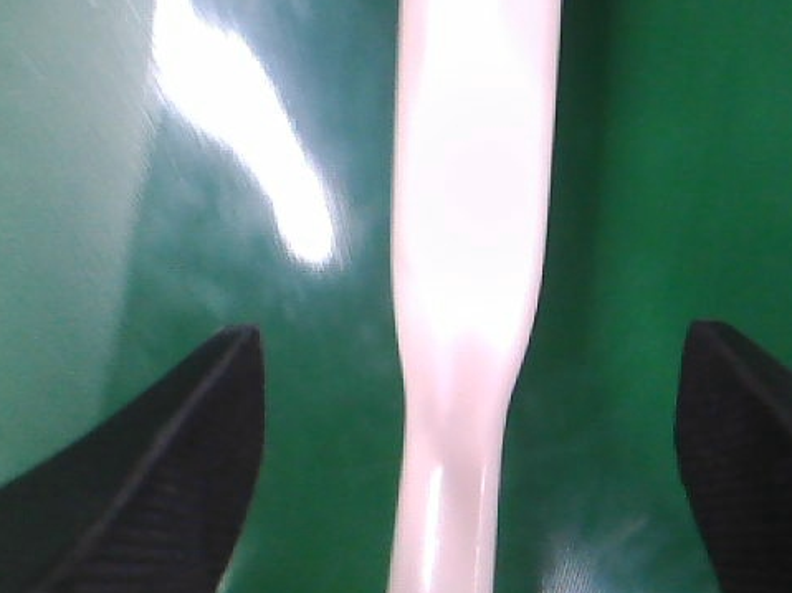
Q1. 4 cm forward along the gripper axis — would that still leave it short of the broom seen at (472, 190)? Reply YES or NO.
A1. YES

